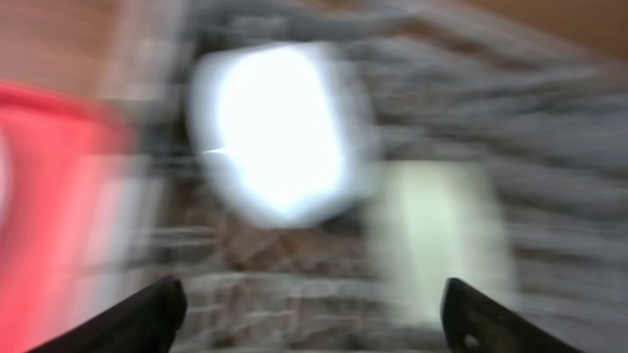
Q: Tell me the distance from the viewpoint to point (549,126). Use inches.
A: 13.3 in
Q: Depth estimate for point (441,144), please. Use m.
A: 0.303 m
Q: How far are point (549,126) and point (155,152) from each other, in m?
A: 0.389 m
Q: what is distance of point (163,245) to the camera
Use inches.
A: 9.0 in
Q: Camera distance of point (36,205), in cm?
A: 21.8 cm
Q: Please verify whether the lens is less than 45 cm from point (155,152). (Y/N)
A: Y
